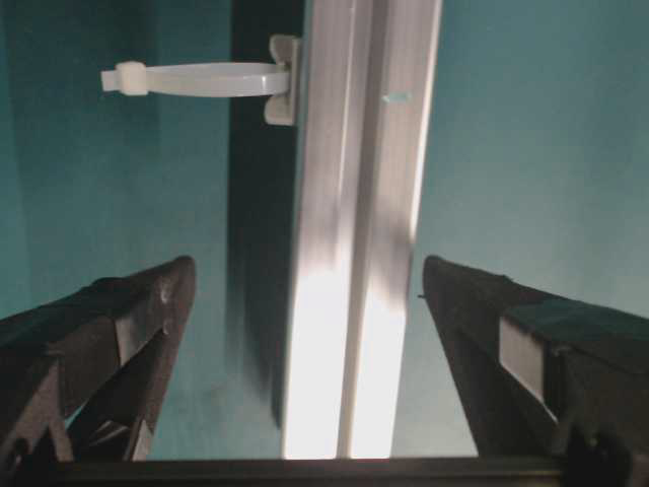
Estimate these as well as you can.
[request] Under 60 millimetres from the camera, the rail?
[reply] No.
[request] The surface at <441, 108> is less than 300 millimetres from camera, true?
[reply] Yes.
